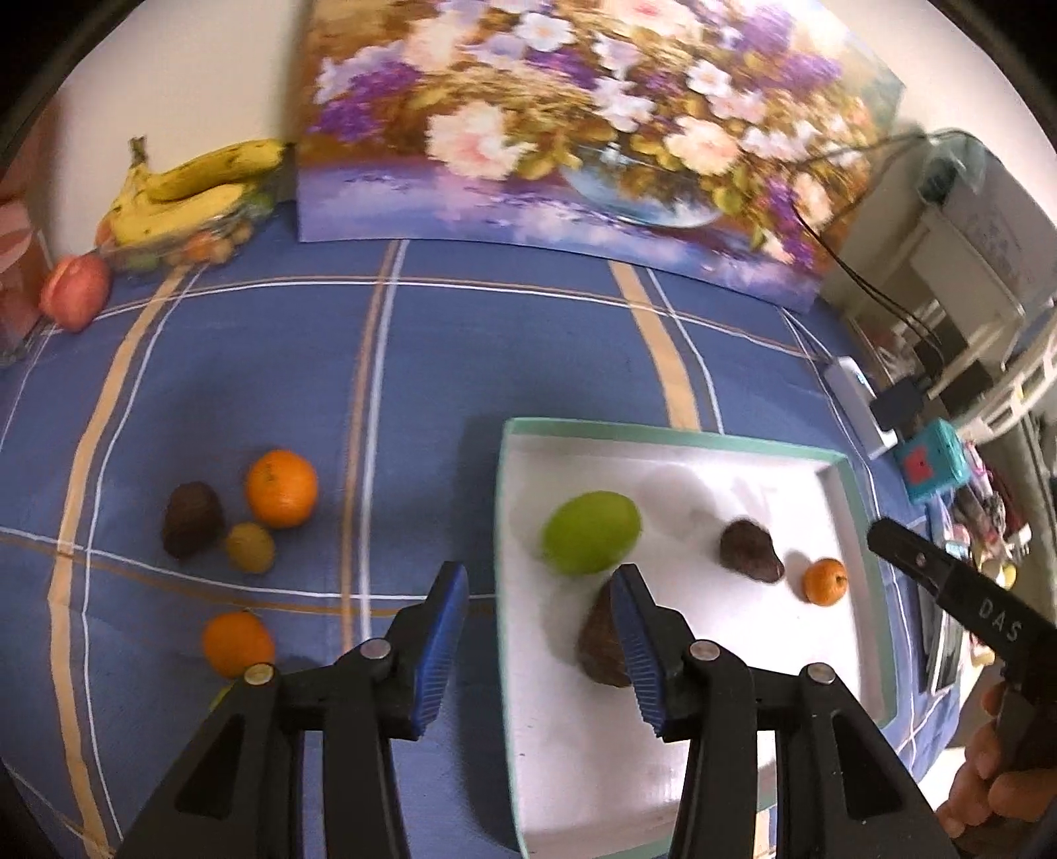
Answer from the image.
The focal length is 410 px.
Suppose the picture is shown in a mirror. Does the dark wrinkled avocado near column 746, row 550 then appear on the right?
no
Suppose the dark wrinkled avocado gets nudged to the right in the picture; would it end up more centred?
no
